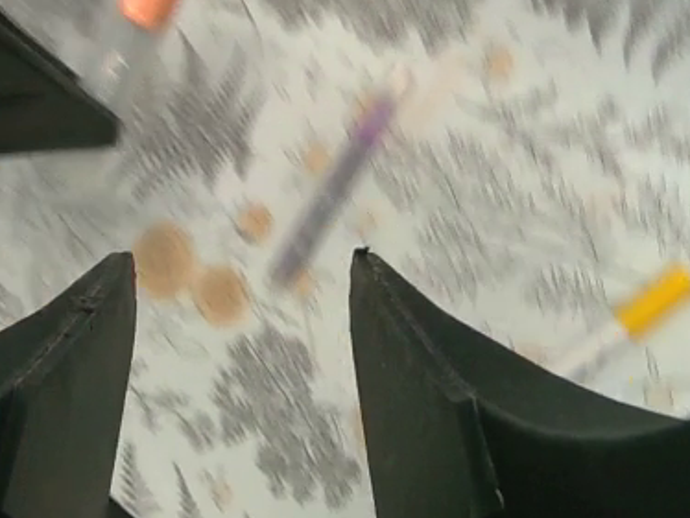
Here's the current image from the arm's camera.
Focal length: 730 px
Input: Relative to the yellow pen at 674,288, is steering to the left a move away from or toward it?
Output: Away from.
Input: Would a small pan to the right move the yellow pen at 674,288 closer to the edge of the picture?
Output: No.
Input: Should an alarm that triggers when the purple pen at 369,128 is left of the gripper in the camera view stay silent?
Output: Yes.
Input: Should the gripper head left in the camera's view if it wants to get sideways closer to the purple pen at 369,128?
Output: No.
